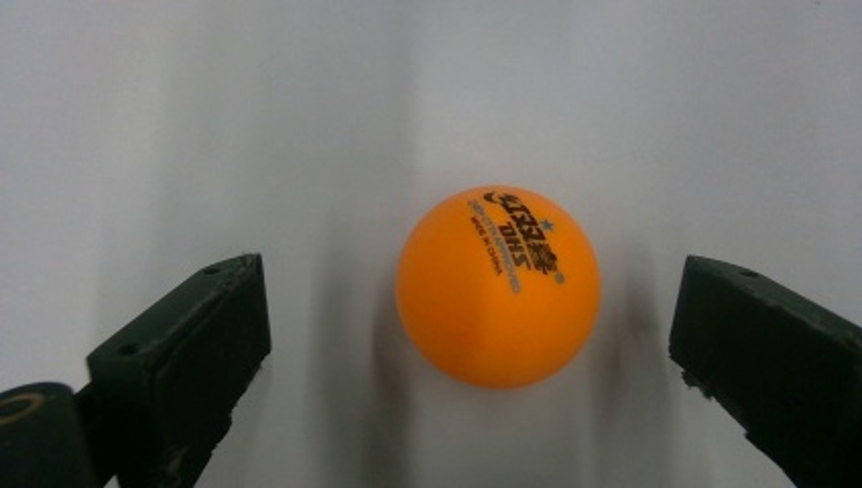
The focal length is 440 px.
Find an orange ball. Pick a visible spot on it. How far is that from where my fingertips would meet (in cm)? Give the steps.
Where the fingertips would meet: pixel (468, 273), depth ≈ 11.4 cm
Orange ball: pixel (499, 289), depth ≈ 7.1 cm
Forward = object depth - fingertip depth = 7.1 - 11.4 = -4.3 cm
Right of the fingertips ≈ 0.1 cm
Down from the fingertips ≈ 0.0 cm
Distance = √(forward² + right² + down²) = √((-4.3)² + 0.1² + 0.0²) = 4.3 cm
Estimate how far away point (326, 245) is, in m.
0.12
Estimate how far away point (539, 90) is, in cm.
11.8
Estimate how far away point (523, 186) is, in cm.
11.4
